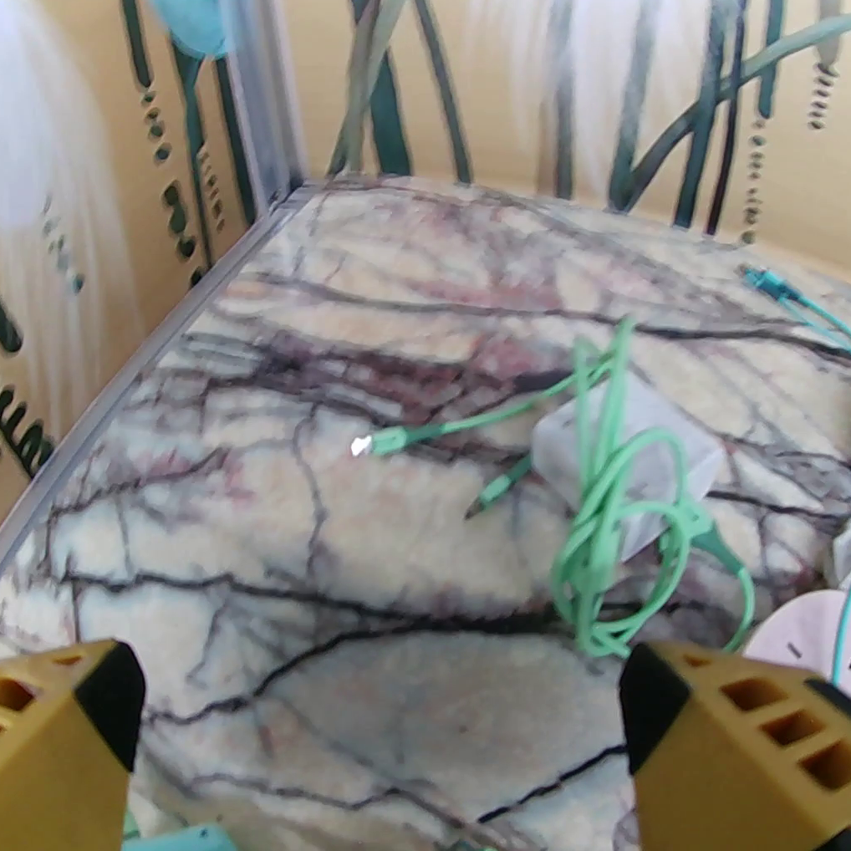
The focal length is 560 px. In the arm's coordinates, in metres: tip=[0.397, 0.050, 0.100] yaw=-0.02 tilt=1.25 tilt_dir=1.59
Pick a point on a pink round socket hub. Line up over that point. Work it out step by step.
Pink round socket hub: pixel (797, 635)
Going straight down, the gripper lands at: (390, 743)
Gap right in the picture ≈ 0.139 m
Gap up in the picture ≈ 0.002 m
Picture right, in the arm's axes = (cos(yaw), sin(yaw)) = (cos(-0.02), sin(-0.02)) = (1.000, -0.020)
Picture up, in the arm's axes = (-sin(yaw), cos(yaw)) = (0.020, 1.000)
Move = gap right × picture right + gap up × picture up = 0.139 × (1.000, -0.020) + 0.002 × (0.020, 1.000) = (0.139, -0.001) m
Goal = tip + move = (0.397, 0.050) + (0.139, -0.001) = (0.536, 0.049) m
Distance to move = √(0.139² + (-0.001)²) = 0.139 m
Lined up to begin with (within 0.02 m)? 0.139 ≥ 0.02, so no
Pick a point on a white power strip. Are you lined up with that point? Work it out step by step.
White power strip: pixel (649, 410)
Going straight down, the gripper lands at: (390, 743)
Gap right in the picture ≈ 0.105 m
Gap up in the picture ≈ 0.101 m
Picture right, in the arm's axes = (cos(yaw), sin(yaw)) = (cos(-0.02), sin(-0.02)) = (1.000, -0.020)
Picture up, in the arm's axes = (-sin(yaw), cos(yaw)) = (0.020, 1.000)
Move = gap right × picture right + gap up × picture up = 0.105 × (1.000, -0.020) + 0.101 × (0.020, 1.000) = (0.107, 0.099) m
Goal = tip + move = (0.397, 0.050) + (0.107, 0.099) = (0.504, 0.149) m
Distance to move = √(0.107² + 0.099²) = 0.146 m
Lined up (within 0.02 m)? 0.146 ≥ 0.02, so no
